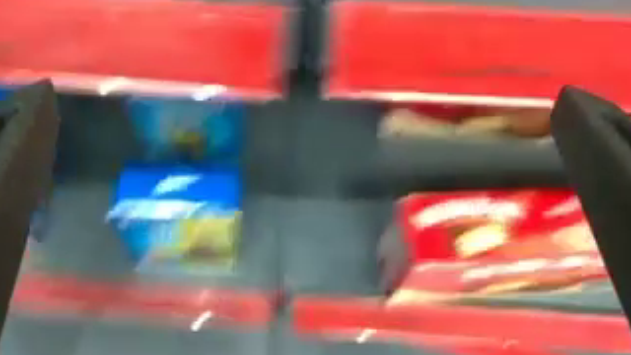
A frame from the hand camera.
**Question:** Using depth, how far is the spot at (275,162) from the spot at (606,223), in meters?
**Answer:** Around 0.530 m, point to point.

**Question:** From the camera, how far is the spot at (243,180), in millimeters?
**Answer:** I'd estimate 624 mm.

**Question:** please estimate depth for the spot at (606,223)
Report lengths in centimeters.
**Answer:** Approximately 11.1 cm.

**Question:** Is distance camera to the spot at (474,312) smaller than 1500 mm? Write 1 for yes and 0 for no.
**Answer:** 1

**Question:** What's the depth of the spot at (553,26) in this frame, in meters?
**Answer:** Roughly 0.243 m from the viewpoint.

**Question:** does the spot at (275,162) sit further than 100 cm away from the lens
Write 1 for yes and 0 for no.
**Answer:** 0

